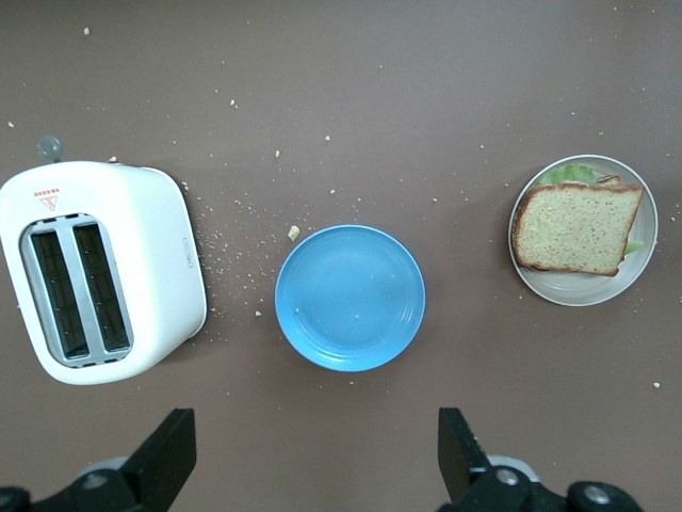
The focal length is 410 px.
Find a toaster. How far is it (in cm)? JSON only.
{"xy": [100, 248], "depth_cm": 41.0}
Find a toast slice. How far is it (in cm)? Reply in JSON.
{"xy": [571, 224], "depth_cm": 53.3}
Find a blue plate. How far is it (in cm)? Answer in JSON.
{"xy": [348, 290], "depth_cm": 56.1}
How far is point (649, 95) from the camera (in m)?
0.533
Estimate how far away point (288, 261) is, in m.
0.535
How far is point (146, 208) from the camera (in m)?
0.431
